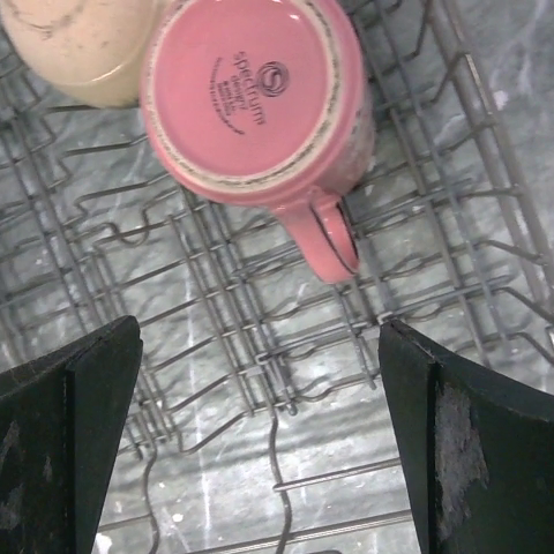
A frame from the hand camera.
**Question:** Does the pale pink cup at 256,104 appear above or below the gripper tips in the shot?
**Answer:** above

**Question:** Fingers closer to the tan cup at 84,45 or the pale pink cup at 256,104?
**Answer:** the pale pink cup

